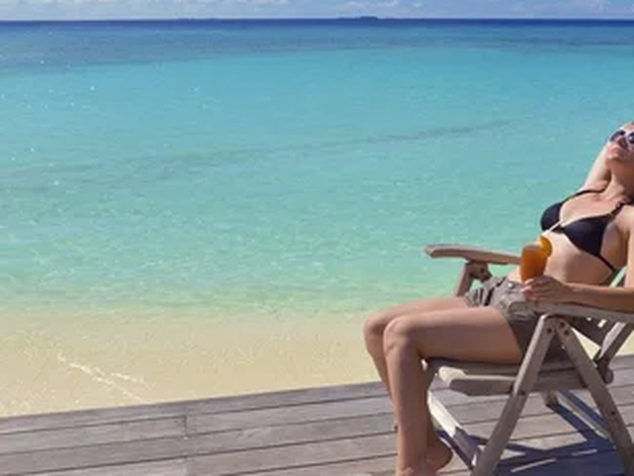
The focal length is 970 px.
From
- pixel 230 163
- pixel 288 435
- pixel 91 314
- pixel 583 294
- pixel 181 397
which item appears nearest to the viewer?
pixel 583 294

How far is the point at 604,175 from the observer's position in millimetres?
3510

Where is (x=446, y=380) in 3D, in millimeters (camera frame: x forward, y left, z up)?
(2808, -378, -416)

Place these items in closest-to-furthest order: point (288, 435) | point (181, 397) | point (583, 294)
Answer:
point (583, 294) → point (288, 435) → point (181, 397)

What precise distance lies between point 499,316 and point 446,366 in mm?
226

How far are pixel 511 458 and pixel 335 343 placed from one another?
3407 mm

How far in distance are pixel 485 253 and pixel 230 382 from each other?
9.48 feet

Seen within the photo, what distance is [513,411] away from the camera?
111 inches

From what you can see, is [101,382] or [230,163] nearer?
[101,382]

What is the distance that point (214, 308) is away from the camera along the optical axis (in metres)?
7.35

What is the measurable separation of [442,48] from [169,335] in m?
47.7

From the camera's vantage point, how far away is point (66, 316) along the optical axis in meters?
7.24

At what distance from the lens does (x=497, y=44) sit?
193 feet

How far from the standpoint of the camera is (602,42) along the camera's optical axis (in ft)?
209

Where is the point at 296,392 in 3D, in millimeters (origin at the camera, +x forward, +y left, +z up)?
(3755, 77, -599)

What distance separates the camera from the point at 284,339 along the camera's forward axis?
6659mm

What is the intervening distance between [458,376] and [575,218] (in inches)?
30.9

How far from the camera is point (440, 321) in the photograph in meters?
2.88

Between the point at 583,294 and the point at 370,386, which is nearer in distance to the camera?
the point at 583,294

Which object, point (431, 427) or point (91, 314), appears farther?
point (91, 314)

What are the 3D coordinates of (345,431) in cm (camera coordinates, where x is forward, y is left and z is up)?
(343, -10, -69)

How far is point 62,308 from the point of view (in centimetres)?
745

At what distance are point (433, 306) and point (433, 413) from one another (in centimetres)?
41
